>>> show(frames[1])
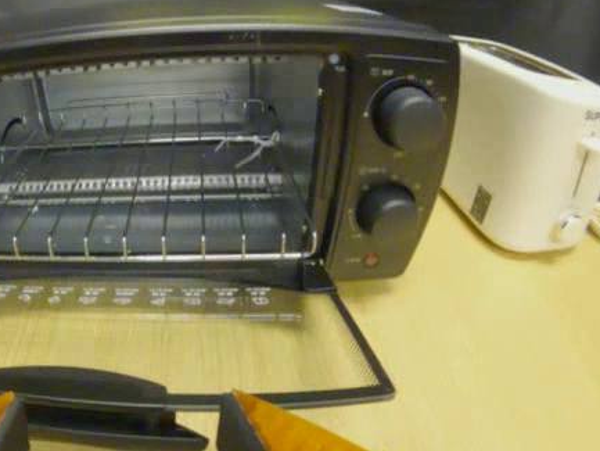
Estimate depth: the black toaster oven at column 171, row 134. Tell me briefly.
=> Close to 425 mm.
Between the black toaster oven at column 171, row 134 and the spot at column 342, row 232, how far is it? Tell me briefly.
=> Just about 238 mm.
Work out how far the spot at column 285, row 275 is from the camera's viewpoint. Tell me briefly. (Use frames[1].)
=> 296 mm, roughly.
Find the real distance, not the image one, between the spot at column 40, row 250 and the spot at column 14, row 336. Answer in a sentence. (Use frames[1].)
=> That's roughly 69 mm.
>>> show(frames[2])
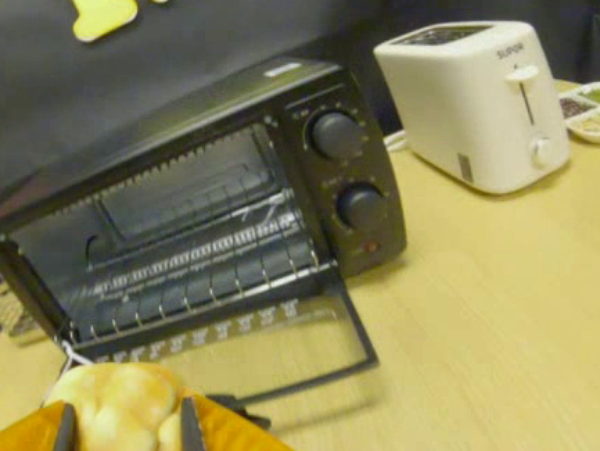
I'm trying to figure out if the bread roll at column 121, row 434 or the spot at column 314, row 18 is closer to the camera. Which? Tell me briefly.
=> Going with the bread roll at column 121, row 434.
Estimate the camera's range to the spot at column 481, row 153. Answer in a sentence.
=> I'd say 418 mm.
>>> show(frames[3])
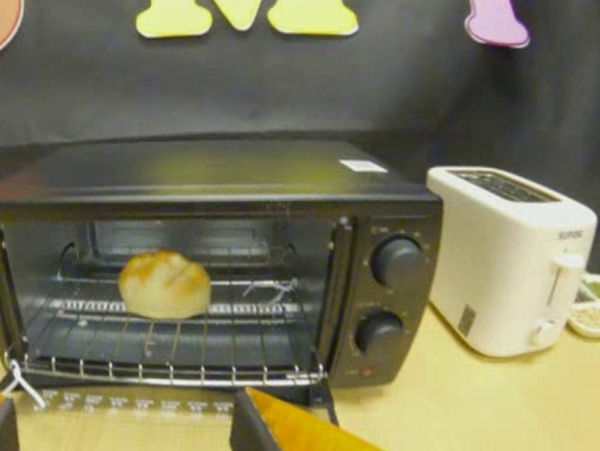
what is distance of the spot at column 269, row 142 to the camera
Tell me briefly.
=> Looks like 461 mm.
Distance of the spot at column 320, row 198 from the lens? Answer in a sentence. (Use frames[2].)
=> The spot at column 320, row 198 sits about 350 mm away.
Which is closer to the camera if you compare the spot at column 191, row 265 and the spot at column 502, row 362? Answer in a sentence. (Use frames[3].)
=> The spot at column 191, row 265 is nearer.
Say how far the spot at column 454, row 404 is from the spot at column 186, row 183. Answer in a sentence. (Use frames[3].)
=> My estimate is 307 mm.
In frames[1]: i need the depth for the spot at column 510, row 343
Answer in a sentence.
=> It's roughly 291 mm from the lens.
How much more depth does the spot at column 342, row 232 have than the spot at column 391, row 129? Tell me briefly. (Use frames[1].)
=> Around 44 mm, I think.
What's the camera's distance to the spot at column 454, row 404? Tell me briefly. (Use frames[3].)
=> Close to 356 mm.
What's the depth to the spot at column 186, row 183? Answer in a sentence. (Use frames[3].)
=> The depth is 297 mm.
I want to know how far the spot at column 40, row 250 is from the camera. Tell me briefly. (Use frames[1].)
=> Estimated at 260 mm.
